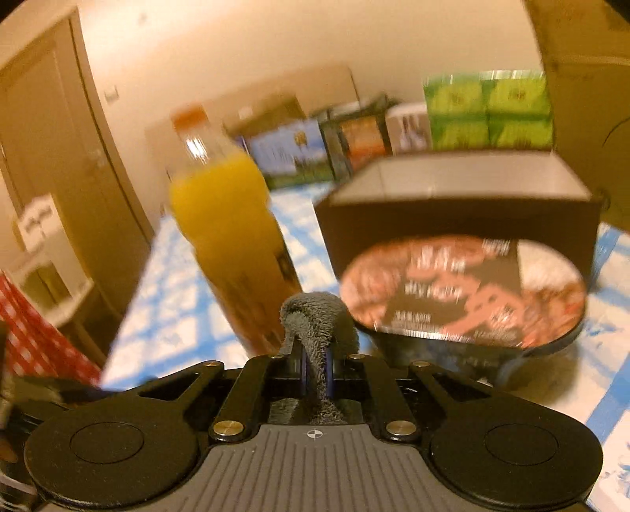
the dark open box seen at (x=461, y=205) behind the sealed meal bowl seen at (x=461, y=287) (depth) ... 0.065 m.
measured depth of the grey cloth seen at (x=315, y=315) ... 0.119 m.
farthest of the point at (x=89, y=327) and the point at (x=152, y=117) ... The point at (x=152, y=117).
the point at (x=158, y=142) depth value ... 1.427 m.
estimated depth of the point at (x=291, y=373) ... 0.094 m.
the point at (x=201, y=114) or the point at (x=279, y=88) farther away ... The point at (x=279, y=88).
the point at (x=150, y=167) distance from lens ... 1.499 m.
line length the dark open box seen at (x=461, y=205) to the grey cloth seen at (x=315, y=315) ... 0.220 m.
